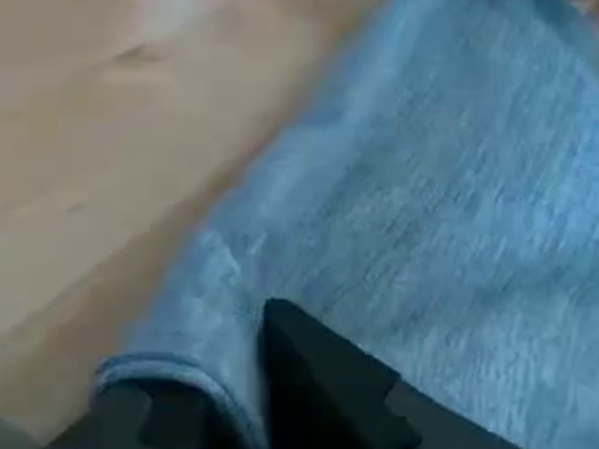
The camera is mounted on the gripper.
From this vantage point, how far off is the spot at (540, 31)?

25.1 cm

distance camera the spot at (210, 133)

16.6 cm

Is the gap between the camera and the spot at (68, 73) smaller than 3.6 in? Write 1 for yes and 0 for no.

0

